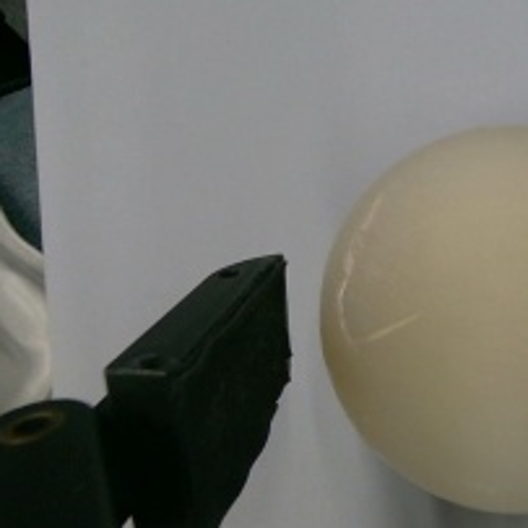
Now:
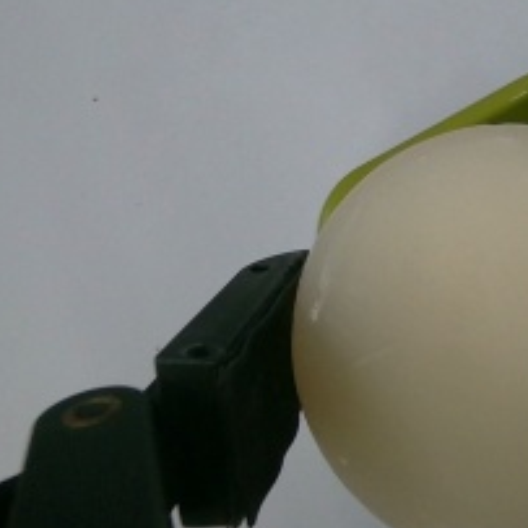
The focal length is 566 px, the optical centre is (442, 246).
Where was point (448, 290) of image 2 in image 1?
moved
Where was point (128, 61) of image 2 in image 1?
out of view
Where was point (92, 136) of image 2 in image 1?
out of view
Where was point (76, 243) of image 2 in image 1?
out of view
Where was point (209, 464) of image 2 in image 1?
on the gripper
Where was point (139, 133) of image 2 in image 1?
out of view
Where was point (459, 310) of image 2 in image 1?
moved
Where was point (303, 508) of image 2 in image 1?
out of view
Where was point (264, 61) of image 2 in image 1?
out of view
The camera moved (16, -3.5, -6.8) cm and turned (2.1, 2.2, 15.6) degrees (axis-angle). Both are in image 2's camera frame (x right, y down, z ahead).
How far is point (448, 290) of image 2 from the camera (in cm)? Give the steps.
Match in image 1: it moved, so can't triangulate
Depth by eye ≈ 6.5 cm
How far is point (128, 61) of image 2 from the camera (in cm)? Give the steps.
Match in image 1: out of view, so can't triangulate
Depth by eye ≈ 20.8 cm
